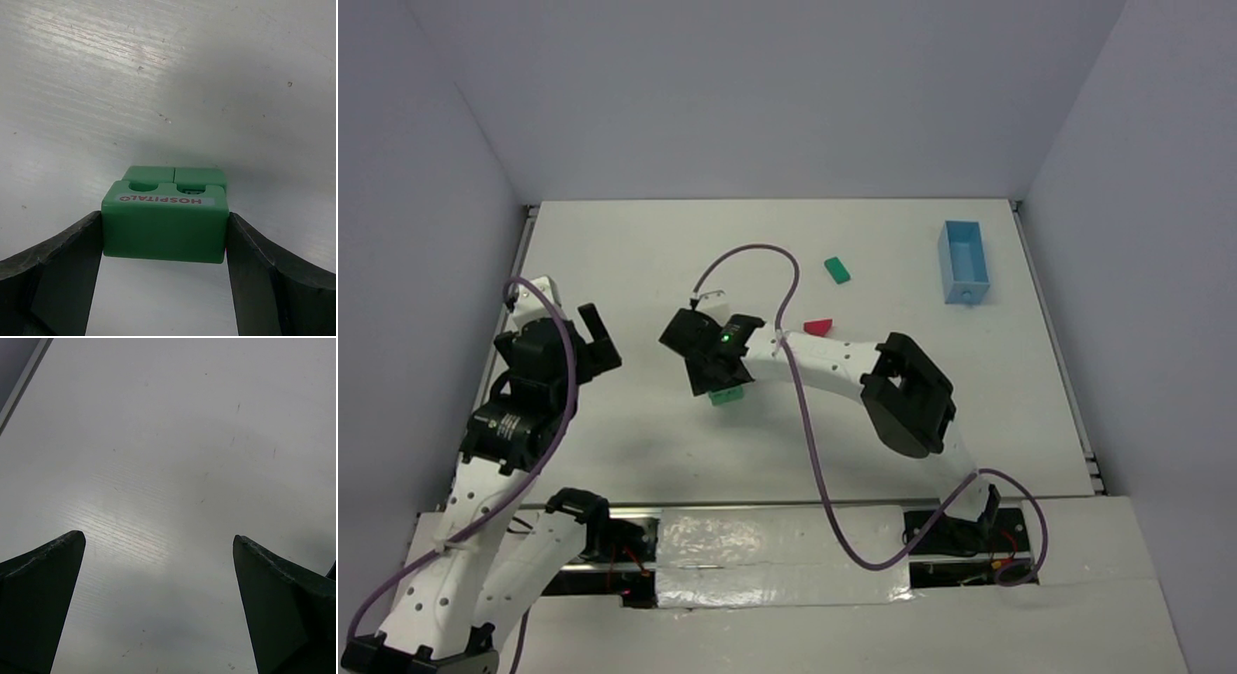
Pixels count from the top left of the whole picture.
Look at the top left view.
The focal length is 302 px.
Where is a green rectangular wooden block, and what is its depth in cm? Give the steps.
Location: (163, 225)
Opposite edges: (101, 209), (228, 216)
Apparent size = √((228 - 101)² + (216 - 209)²) = 127 px
Real size ≈ 5.9 cm
Depth = focal length × real size / apparent size = 302 × 5.9 / 127 = 14.0 cm
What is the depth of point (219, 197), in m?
0.149
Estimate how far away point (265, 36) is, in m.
0.169
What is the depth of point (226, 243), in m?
0.141
